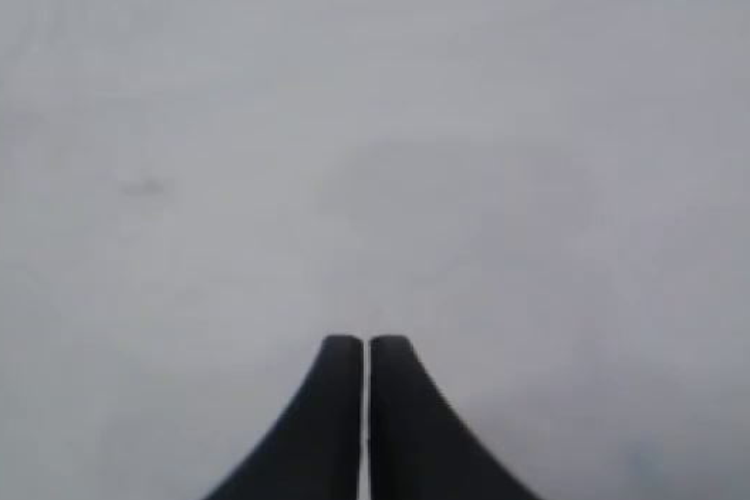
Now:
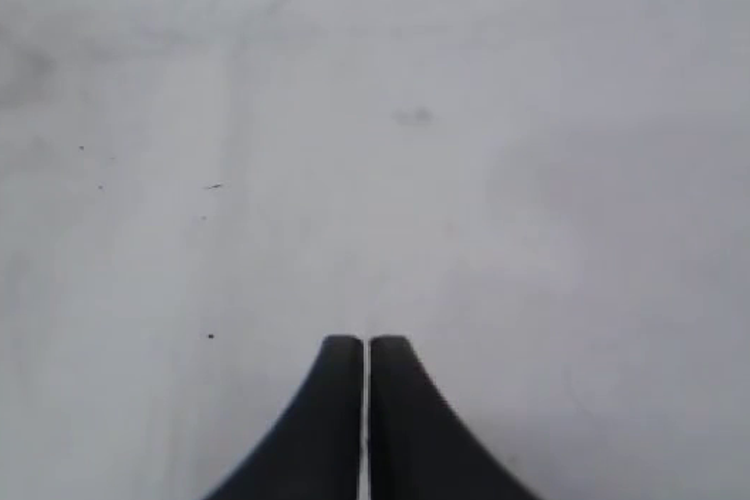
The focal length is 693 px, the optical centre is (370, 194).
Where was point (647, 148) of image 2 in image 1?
[365, 184]
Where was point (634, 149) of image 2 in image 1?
[354, 187]
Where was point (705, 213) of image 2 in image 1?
[420, 234]
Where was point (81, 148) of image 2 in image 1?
out of view
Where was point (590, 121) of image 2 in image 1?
[313, 167]
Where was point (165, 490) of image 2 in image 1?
out of view
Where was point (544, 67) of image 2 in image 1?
[267, 123]
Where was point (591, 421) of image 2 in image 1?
hidden
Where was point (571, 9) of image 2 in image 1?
[286, 65]
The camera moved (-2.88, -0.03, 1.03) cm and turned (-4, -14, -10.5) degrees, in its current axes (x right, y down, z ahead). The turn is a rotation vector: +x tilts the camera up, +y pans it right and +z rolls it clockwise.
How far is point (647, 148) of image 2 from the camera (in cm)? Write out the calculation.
In image 1: (365, 184)
Lens distortion: small
Without the rotation = (365, 184) rotated by (4, 14, 10.5) degrees = (543, 150)
Shift in x = 543 − 647 = -104 px
Pixels from centre = 543 − 370 = 173 px
Depth = (focal length × move right − pixels from centre × move ahead) / shift = (693 × (-2.88) − 173 × 1.03) / (-104) = (-1995.84 − 178.19) / (-104) = -2174.03 / (-104) = 20.9 cm
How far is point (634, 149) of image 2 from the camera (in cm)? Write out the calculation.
In image 1: (354, 187)
Lens distortion: small
Without the rotation = (354, 187) rotated by (4, 14, 10.5) degrees = (531, 151)
Shift in x = 531 − 634 = -103 px
Pixels from centre = 531 − 370 = 161 px
Depth = (focal length × move right − pixels from centre × move ahead) / shift = (693 × (-2.88) − 161 × 1.03) / (-103) = (-1995.84 − 165.83) / (-103) = -2161.67 / (-103) = 21.0 cm
